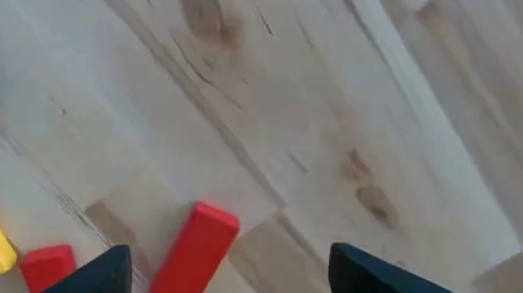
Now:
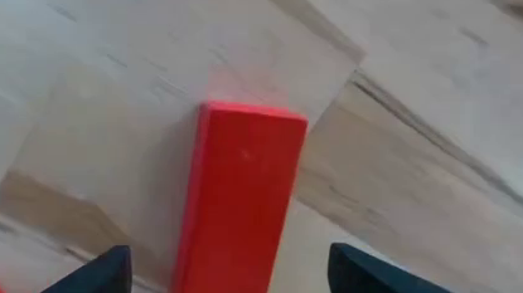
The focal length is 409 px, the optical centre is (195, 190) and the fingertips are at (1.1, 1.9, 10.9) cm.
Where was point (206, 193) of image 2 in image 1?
[182, 244]
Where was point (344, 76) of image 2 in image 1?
[272, 211]
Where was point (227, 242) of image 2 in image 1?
[185, 270]
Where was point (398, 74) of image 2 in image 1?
[302, 221]
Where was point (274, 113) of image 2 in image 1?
[223, 218]
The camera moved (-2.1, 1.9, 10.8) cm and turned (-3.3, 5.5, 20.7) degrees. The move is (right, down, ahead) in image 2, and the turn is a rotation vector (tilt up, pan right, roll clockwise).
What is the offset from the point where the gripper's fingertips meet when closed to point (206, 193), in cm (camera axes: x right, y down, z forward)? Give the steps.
Same point in image 1: (182, 244)
Lens distortion: small
With the camera's turn undone = (182, 244) rotated by (3.3, -5.5, -20.7) degrees = (159, 229)
Parallax in x = 159 - 206 = -47 px
Pixels from centre = 159 - 195 = -36 px
Depth = (focal length × move right - pixels from centre × move ahead) / parallax = (409 × (-2.1) - (-36) × 10.8) / (-47) = (-858.9 - (-388.8)) / (-47) = -470.1 / (-47) = 10.0 cm
Right of the camera = (x - centre x) × depth / focal length = (206 - 195) × 10.0 / 409 = 0.3 cm
Down from the camera = (y - centre y) × depth / focal length = (193 - 190) × 10.0 / 409 = 0.1 cm
Offset = (right, down, depth) - fingertips = (0.3, 0.1, 10.0) - (1.1, 1.9, 10.9) = (-0.8, -1.8, -0.9) cm
Would closing now pinch that exact spot? no
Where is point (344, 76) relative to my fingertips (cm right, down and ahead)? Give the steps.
Same point in image 1: (272, 211)
Lens distortion: small
With the camera's turn undone = (272, 211) rotated by (3.3, -5.5, -20.7) degrees = (231, 167)
Parallax in x = 231 - 344 = -113 px
Pixels from centre = 231 - 195 = 36 px
Depth = (focal length × move right - pixels from centre × move ahead) / parallax = (409 × (-2.1) - 36 × 10.8) / (-113) = (-858.9 - 388.8) / (-113) = -1247.7 / (-113) = 11.0 cm
Right of the camera = (x - centre x) × depth / focal length = (344 - 195) × 11.0 / 409 = 4.0 cm
Down from the camera = (y - centre y) × depth / focal length = (76 - 190) × 11.0 / 409 = -3.1 cm
Offset = (right, down, depth) - fingertips = (4.0, -3.1, 11.0) - (1.1, 1.9, 10.9) = (2.9, -5.0, 0.1) cm
Would closing now pinch that exact spot? no
